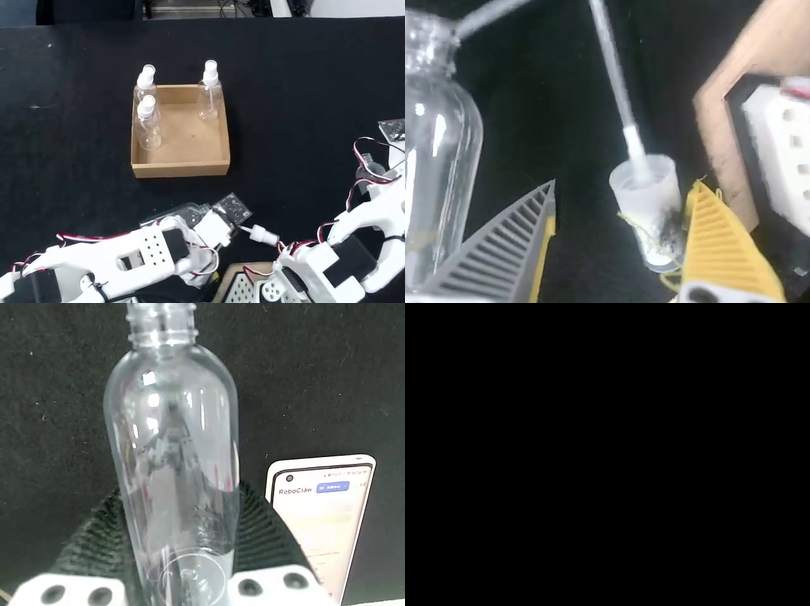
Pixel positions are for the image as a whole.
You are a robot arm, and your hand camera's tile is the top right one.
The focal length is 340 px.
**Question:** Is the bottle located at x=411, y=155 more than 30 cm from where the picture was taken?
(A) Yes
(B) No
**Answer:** B

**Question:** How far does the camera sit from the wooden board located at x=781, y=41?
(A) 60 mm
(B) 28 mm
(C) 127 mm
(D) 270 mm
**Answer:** C

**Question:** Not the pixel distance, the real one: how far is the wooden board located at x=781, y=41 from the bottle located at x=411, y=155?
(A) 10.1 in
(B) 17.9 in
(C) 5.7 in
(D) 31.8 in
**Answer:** C

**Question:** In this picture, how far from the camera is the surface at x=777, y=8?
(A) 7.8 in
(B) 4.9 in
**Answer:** B

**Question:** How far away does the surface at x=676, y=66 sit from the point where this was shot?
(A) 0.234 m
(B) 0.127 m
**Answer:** B

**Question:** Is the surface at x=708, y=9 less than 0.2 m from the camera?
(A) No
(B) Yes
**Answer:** B

